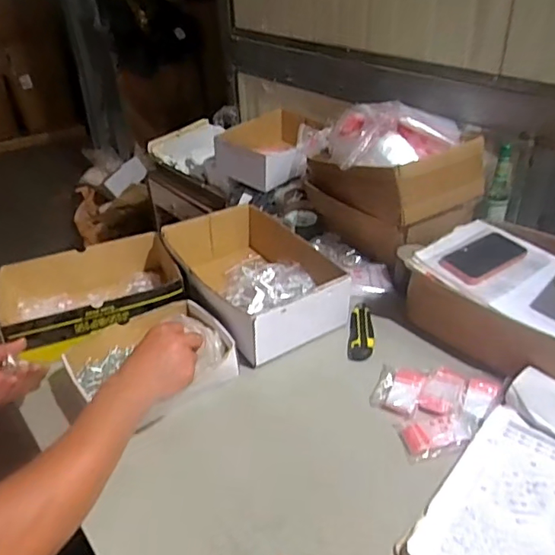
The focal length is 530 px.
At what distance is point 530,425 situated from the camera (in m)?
0.745

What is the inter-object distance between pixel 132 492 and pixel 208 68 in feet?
7.607

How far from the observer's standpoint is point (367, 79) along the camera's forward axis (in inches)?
52.11

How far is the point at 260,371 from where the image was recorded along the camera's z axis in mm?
860

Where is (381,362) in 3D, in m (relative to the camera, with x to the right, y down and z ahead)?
(0.172, 0.141, 0.867)

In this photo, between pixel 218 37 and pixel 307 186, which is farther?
pixel 218 37

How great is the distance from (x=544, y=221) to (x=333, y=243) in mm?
451

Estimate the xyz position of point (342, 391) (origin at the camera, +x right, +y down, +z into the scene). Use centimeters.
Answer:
(10.1, 17.8, 81.8)

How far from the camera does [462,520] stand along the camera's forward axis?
24.94 inches

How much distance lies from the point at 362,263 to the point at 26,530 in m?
0.806

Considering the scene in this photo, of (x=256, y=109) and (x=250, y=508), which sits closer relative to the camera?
(x=250, y=508)

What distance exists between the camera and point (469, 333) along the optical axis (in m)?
0.854

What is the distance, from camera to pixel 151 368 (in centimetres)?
66.2

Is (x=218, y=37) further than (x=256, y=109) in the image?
Yes

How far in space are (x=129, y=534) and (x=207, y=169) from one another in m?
1.077

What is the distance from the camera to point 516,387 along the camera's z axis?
772 millimetres

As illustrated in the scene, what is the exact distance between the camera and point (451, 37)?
1.134 meters

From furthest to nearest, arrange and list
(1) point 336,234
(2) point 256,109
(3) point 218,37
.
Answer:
(3) point 218,37 > (2) point 256,109 > (1) point 336,234

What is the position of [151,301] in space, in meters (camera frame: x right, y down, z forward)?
(-0.215, 0.042, 0.903)

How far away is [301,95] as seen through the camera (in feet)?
4.989

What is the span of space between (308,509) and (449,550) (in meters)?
0.170

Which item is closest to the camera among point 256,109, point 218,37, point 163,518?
point 163,518

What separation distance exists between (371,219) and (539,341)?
438 millimetres
